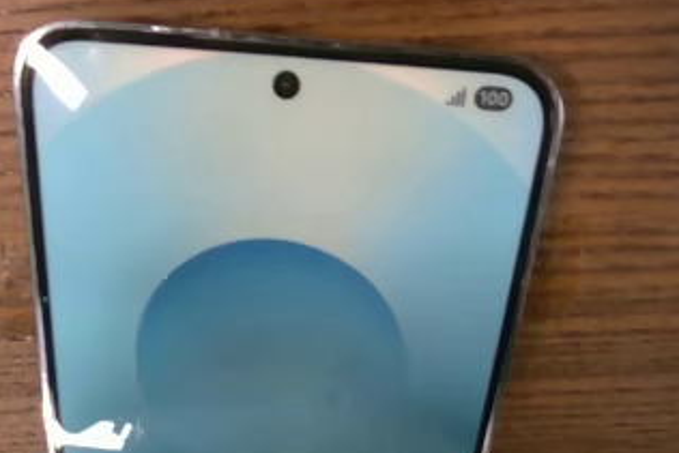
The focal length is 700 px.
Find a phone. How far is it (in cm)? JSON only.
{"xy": [289, 185], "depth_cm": 10.1}
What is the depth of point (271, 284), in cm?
10.7
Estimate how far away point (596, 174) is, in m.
0.102
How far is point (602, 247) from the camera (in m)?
0.107
